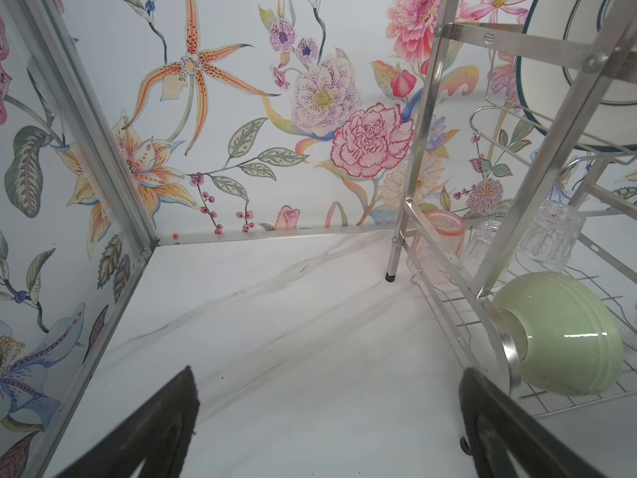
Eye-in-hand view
gripper tip distance to the translucent pink cup at (451, 231) ... 31.7 centimetres
